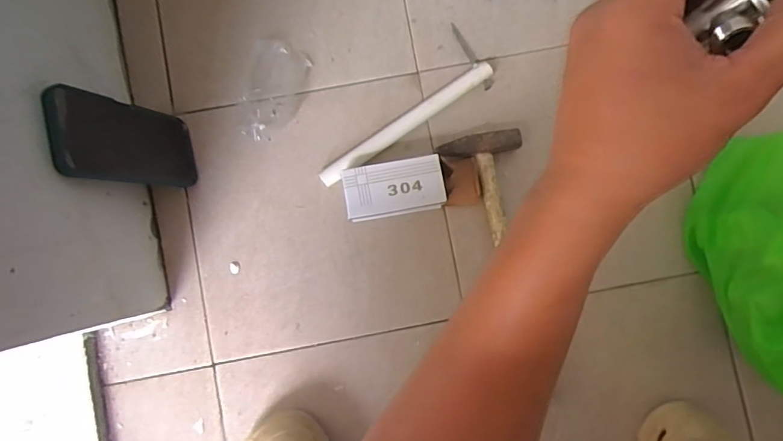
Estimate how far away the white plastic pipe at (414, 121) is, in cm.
57.2
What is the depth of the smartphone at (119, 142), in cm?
48.9
